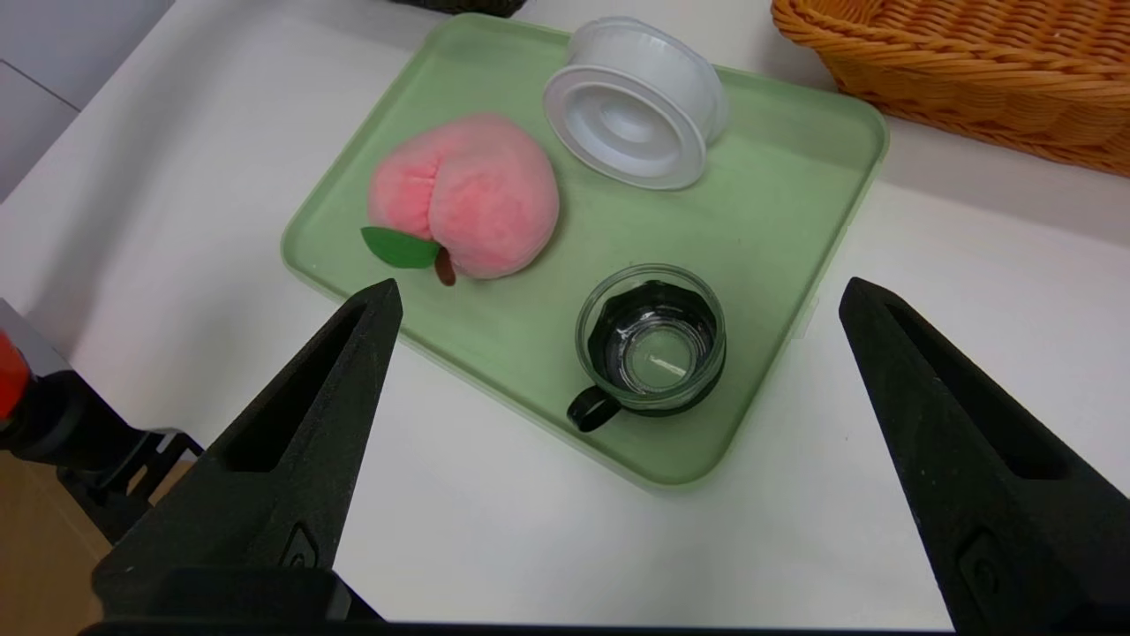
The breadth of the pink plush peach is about 112 millimetres.
